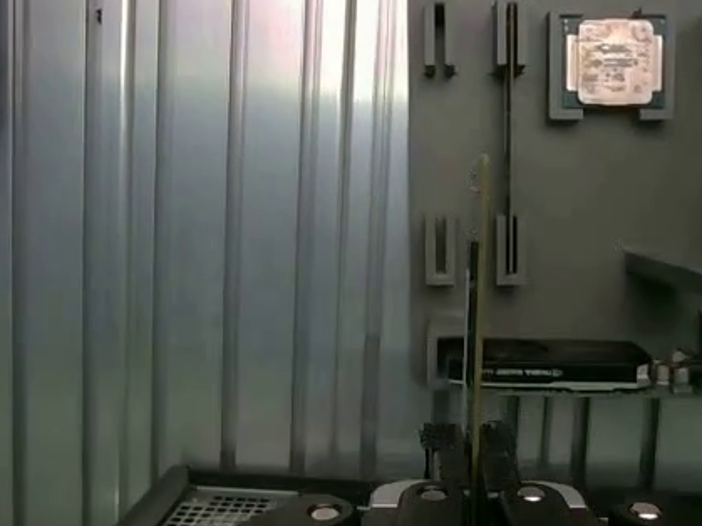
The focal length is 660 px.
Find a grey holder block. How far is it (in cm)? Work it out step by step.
Position in the image: (510, 252)
Edge pixels: (510, 223), (510, 285)
Apparent size = 285 - 223 = 62 px
Real size ≈ 3.1 cm
Depth = focal length · real size / apparent size = 660 · 3.1 / 62 = 33.0 cm
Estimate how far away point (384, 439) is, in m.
0.37
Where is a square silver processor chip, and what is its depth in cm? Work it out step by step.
Position in the image: (614, 67)
Edge pixels: (568, 61), (660, 61)
Apparent size = 660 - 568 = 92 px
Real size ≈ 4.7 cm
Depth = focal length · real size / apparent size = 660 · 4.7 / 92 = 33.7 cm
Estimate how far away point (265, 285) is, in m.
0.36
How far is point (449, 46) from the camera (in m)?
0.33
